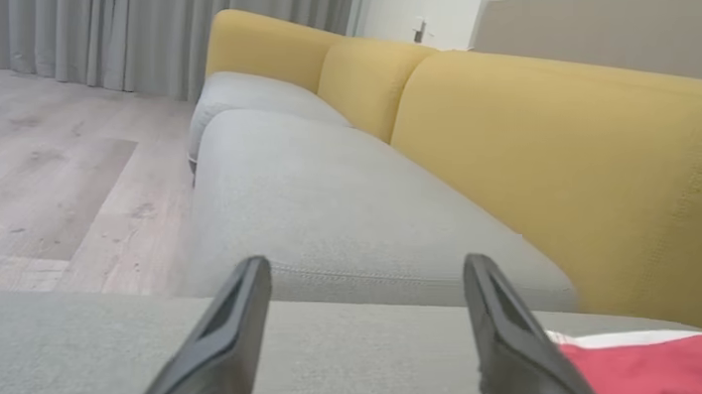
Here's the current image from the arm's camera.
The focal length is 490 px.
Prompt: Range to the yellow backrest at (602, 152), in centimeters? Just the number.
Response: 79.8

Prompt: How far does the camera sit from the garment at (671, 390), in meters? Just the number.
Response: 0.265

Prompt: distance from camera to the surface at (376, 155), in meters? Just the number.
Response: 1.188

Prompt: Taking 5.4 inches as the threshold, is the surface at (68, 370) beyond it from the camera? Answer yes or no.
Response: Yes.

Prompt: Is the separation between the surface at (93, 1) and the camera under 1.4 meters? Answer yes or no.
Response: No.

